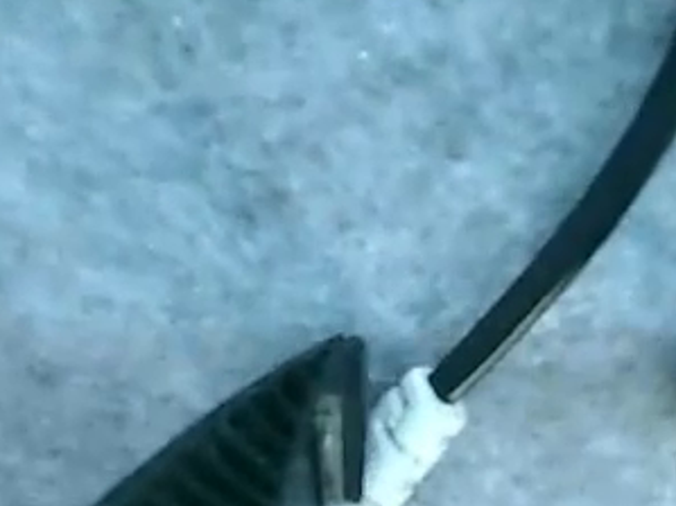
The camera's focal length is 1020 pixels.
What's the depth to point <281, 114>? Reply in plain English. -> The camera is separated from point <281, 114> by 10.6 cm.
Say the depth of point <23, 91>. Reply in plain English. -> Point <23, 91> has a depth from the camera of 10.9 cm.
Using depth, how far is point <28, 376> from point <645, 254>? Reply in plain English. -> Going straight from point <28, 376> to point <645, 254> covers 7.4 cm.
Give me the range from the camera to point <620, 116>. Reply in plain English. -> In this image, the depth of point <620, 116> is roughly 10.2 cm.
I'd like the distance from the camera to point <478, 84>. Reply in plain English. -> In this image, the depth of point <478, 84> is roughly 10.2 cm.
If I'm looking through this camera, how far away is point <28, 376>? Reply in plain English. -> From the viewpoint of this photo, point <28, 376> is 12.8 cm away.
